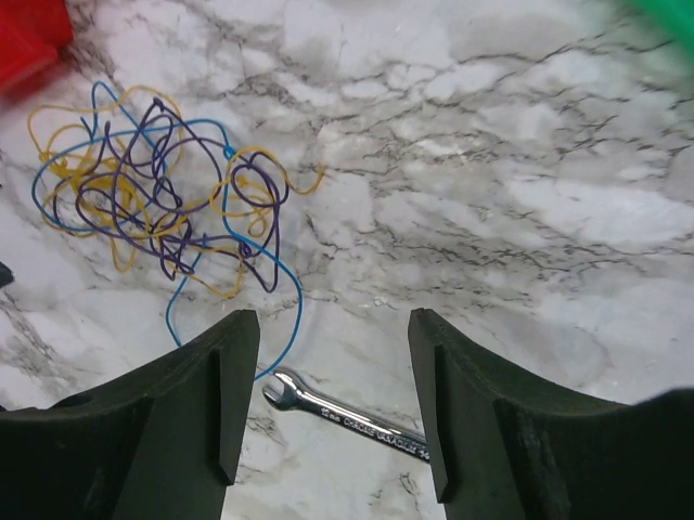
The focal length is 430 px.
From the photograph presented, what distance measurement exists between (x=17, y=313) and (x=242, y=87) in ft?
0.891

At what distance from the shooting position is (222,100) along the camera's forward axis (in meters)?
0.248

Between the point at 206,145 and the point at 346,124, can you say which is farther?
the point at 206,145

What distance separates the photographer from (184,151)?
0.860 ft

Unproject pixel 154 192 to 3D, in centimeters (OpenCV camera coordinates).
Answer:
(-12.5, -4.5, 27.0)

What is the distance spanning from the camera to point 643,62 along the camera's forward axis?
0.172 m

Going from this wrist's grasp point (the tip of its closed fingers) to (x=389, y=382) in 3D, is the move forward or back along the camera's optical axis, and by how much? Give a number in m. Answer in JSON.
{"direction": "forward", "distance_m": 0.081}

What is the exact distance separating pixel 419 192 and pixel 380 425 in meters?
0.127

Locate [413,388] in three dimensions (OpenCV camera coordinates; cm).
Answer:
(3.4, 6.7, 22.5)

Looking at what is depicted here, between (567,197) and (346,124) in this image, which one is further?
(346,124)

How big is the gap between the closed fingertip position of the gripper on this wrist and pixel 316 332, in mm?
97

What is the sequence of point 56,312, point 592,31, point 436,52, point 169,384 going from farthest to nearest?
1. point 56,312
2. point 436,52
3. point 592,31
4. point 169,384

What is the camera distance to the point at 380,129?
21.6 centimetres

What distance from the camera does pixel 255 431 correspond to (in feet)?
0.875

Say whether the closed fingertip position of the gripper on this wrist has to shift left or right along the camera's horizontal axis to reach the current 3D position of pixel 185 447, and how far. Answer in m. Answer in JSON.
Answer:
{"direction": "left", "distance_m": 0.026}

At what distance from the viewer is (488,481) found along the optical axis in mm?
68

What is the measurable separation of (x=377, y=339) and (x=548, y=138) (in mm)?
128

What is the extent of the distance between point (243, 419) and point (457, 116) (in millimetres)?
161

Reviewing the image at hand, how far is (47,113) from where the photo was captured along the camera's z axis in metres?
0.303

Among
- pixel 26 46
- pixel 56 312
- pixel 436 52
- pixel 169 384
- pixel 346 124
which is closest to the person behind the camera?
pixel 169 384

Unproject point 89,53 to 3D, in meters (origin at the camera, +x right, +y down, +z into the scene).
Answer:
(-0.175, -0.140, 0.282)

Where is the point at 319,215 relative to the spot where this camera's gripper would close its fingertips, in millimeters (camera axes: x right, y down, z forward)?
(-11, -46, 85)

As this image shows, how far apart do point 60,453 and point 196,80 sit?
0.249m

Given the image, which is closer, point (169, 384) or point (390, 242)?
point (169, 384)

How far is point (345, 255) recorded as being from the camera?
231mm

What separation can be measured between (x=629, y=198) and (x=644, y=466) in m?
0.177

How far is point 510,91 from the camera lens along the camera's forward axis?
7.55 inches
